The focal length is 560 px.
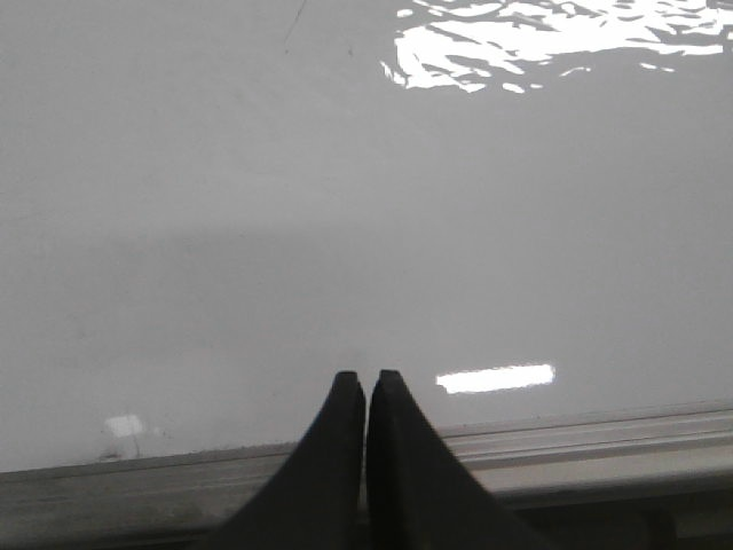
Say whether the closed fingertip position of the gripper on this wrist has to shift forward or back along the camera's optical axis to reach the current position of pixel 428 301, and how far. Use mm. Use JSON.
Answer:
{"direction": "forward", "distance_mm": 42}

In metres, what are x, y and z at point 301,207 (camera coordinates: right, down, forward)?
(-0.019, -0.013, 0.164)

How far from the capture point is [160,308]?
0.539 ft

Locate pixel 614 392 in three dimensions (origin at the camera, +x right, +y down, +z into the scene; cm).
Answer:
(6.6, 3.7, 15.1)

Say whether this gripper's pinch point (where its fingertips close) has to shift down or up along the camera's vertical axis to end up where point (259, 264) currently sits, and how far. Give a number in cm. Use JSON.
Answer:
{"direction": "up", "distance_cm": 3.0}

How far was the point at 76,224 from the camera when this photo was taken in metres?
0.169

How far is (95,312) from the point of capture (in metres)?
0.166

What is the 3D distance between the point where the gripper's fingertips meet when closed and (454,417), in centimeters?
4.6

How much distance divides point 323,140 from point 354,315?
52 mm

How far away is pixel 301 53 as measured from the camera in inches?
6.67

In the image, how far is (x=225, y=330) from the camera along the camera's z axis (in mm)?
162

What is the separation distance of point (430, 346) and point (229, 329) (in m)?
0.057

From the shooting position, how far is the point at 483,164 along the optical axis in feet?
0.528

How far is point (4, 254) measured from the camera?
0.556 ft

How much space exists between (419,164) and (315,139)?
1.24 inches

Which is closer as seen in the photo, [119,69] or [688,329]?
[688,329]

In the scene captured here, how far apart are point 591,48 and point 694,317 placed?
0.267 ft

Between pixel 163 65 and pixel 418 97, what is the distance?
78 millimetres

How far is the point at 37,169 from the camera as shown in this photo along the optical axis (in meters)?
0.172

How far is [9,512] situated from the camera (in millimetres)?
156

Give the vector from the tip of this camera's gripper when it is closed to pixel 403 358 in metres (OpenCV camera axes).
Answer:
(0.011, -0.004, 0.040)

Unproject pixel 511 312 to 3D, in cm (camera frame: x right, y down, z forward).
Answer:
(4.0, 1.7, 15.6)

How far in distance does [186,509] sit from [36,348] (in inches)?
2.52
